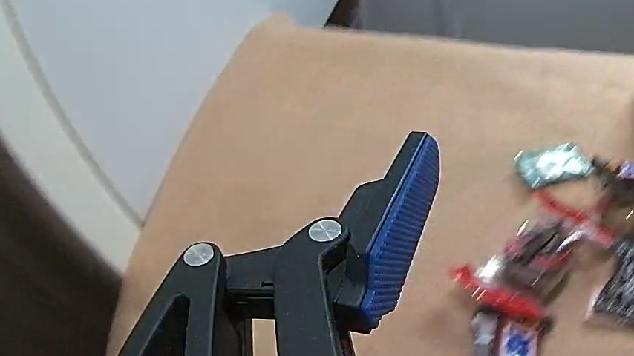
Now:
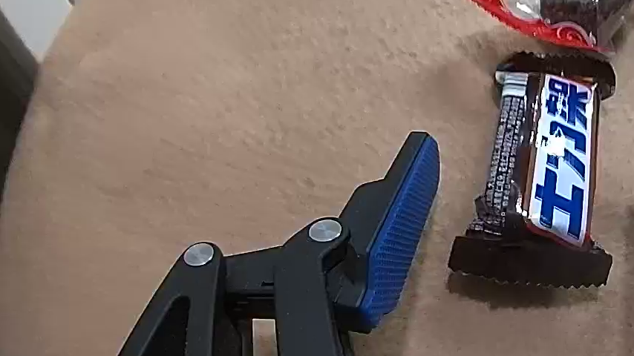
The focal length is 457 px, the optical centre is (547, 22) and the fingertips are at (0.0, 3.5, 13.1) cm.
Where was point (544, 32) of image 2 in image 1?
[502, 300]
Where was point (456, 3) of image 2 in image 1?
[439, 268]
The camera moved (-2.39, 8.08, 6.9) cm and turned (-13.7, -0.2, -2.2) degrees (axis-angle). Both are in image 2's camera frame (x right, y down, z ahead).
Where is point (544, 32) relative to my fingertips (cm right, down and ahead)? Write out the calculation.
Match in image 1: (502, 300)
Lens distortion: too large to triangulate
Depth ≈ 14.5 cm
Right of the camera = (x - centre x) * depth / focal length = (544 - 547) * 14.5 / 457 = -0.1 cm
Down from the camera = (y - centre y) * depth / focal length = (32 - 22) * 14.5 / 457 = 0.3 cm
From the fingertips = (right, down, depth) - fingertips = (-0.1, 0.3, 14.5) - (0.0, 3.5, 13.1) = (-0.1, -3.2, 1.4) cm
Between the fingers? no
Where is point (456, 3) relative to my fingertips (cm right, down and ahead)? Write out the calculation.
Match in image 1: (439, 268)
Lens distortion: too large to triangulate
Depth ≈ 17.7 cm
Right of the camera = (x - centre x) * depth / focal length = (456 - 547) * 17.7 / 457 = -3.5 cm
Down from the camera = (y - centre y) * depth / focal length = (3 - 22) * 17.7 / 457 = -0.7 cm
From the fingertips = (right, down, depth) - fingertips = (-3.5, -0.7, 17.7) - (0.0, 3.5, 13.1) = (-3.5, -4.2, 4.6) cm
Between the fingers? no
